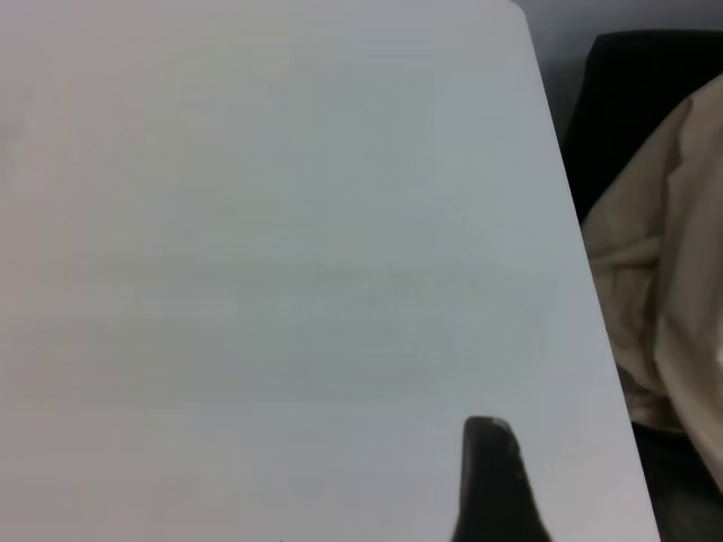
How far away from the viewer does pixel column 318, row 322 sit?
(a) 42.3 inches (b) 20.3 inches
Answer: b
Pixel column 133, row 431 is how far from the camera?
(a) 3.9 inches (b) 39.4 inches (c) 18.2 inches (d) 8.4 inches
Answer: c
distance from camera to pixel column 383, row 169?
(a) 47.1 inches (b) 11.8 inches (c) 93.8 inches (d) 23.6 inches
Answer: d
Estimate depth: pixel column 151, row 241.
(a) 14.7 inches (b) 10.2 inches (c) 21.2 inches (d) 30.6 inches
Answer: c
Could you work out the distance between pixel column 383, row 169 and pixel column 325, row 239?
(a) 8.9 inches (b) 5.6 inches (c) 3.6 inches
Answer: c
